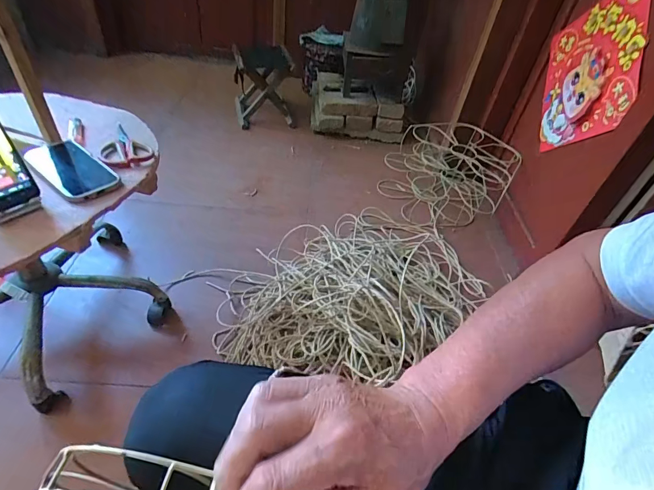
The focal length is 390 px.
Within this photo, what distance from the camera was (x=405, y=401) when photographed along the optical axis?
0.28 m

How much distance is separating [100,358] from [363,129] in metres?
1.19

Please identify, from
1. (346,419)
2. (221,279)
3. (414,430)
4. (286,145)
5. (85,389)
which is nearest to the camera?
(346,419)

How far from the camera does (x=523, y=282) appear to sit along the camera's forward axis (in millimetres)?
365

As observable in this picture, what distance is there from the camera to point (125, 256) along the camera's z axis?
1037 millimetres

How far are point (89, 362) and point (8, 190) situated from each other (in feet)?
1.45

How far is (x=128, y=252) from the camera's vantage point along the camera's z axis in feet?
3.42

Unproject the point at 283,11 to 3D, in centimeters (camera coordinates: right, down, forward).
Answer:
(-15.3, -82.2, 136.3)

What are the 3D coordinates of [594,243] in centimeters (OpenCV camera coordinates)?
(25.1, -0.2, 36.3)

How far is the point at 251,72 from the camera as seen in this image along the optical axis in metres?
1.45

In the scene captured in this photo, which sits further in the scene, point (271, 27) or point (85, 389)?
point (271, 27)

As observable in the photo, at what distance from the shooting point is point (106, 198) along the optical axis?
580mm

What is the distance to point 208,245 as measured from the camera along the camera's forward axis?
1078 millimetres

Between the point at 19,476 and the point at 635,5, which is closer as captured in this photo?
the point at 19,476

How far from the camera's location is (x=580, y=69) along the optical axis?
0.95 meters

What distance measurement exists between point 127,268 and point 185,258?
0.15 metres

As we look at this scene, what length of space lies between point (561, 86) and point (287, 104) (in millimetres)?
956

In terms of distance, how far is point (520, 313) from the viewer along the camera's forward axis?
332mm

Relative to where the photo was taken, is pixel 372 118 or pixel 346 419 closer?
pixel 346 419

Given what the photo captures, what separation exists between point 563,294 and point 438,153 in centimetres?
104.9

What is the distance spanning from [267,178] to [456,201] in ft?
2.10

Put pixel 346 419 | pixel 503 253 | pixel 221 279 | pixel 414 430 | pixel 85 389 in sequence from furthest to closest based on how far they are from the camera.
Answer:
pixel 503 253, pixel 221 279, pixel 85 389, pixel 414 430, pixel 346 419

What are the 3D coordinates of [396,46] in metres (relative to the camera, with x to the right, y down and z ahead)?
(0.256, -0.734, 1.433)
